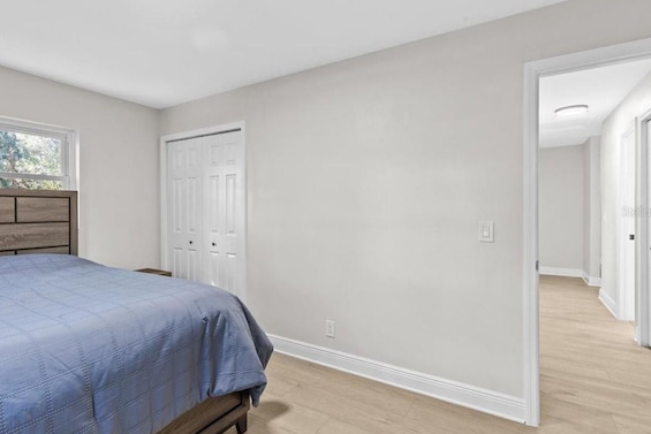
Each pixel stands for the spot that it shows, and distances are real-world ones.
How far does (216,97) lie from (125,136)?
108 cm

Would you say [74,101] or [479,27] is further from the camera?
[74,101]

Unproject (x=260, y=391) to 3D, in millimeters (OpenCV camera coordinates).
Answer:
(-353, 949, 1882)

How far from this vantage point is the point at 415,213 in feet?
7.96

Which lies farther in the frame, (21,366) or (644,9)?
(644,9)

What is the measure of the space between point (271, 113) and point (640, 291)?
147 inches

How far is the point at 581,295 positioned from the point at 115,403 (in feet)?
19.3

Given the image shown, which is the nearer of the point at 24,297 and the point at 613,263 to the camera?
the point at 24,297

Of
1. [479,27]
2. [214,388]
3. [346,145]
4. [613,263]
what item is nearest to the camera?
[214,388]

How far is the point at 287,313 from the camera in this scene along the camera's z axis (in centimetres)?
301

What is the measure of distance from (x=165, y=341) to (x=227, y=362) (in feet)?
1.18

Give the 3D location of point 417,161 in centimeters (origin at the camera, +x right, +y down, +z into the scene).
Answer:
(63, -38, 241)

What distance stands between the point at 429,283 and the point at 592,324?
270 cm

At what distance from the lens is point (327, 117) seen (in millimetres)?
2761

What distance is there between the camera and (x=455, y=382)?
7.50 ft

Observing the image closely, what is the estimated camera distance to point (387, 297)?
8.33 ft

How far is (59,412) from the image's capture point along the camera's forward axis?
3.57ft

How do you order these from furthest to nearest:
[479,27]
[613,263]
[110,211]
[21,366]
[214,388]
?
[613,263]
[110,211]
[479,27]
[214,388]
[21,366]

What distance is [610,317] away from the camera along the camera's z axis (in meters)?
4.11

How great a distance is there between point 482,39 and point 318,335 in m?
2.42

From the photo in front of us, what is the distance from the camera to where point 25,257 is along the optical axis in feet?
8.12

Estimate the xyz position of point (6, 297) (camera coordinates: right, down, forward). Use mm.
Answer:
(-1625, 409, 1698)

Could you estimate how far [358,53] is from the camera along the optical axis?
257cm
